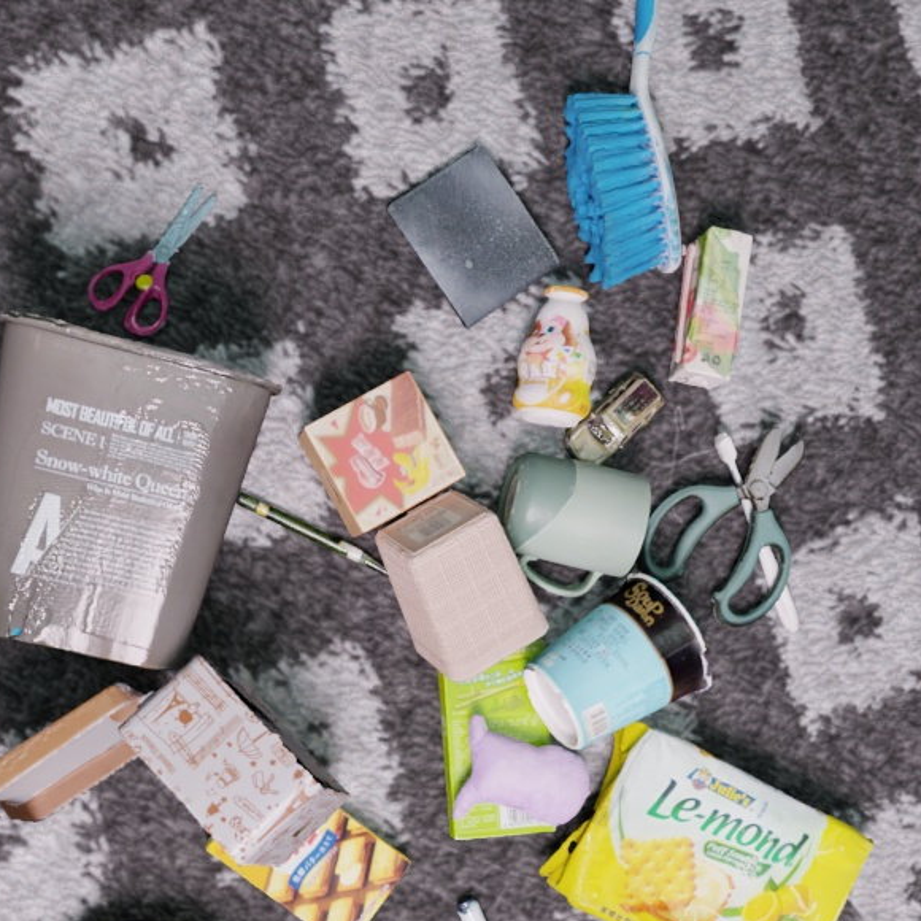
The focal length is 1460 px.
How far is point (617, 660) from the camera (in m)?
1.088
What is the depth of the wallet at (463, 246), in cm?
118.4
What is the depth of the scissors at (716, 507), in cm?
120.4
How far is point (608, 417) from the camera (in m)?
1.176
